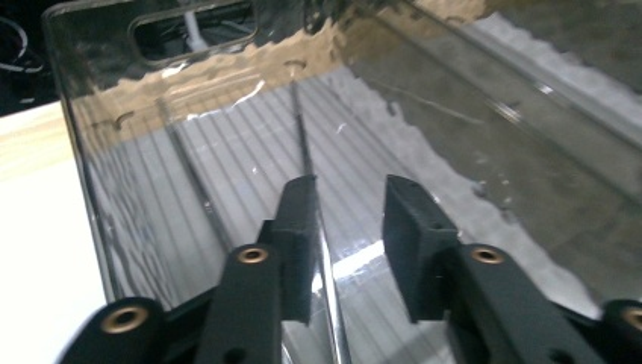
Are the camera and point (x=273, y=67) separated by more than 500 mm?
no
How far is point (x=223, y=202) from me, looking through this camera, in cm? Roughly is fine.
19
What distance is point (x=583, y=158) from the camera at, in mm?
140
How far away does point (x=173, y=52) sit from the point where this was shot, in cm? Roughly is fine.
22
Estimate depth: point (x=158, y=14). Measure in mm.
199
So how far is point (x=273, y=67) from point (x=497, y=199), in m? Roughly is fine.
0.19
